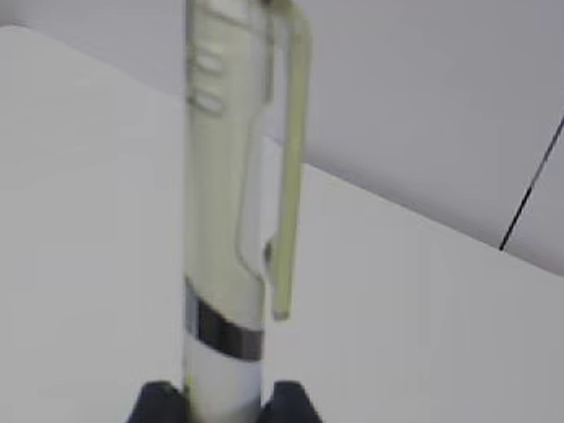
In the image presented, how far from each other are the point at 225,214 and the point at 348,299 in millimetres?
627

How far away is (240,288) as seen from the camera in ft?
0.35

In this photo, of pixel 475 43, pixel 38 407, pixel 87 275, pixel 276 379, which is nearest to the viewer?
pixel 38 407

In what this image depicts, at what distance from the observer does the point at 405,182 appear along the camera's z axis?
924 millimetres

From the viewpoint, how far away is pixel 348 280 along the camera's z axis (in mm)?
752

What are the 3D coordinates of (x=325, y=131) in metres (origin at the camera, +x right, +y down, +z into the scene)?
(0.050, -0.094, 0.948)

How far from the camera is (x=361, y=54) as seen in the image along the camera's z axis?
896 millimetres

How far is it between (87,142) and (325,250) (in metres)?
0.28

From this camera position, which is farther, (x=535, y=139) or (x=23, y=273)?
(x=535, y=139)

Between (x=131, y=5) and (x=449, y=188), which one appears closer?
(x=449, y=188)

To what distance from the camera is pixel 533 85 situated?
0.83 m

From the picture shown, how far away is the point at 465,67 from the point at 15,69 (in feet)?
1.72

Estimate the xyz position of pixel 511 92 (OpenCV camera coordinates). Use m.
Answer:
(0.231, -0.120, 0.838)

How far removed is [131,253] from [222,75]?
1.993 ft

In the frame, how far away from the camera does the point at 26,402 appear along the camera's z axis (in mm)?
519

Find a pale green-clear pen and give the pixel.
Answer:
(232, 250)

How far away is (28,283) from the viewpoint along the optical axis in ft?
2.05

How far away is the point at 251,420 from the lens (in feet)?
0.37
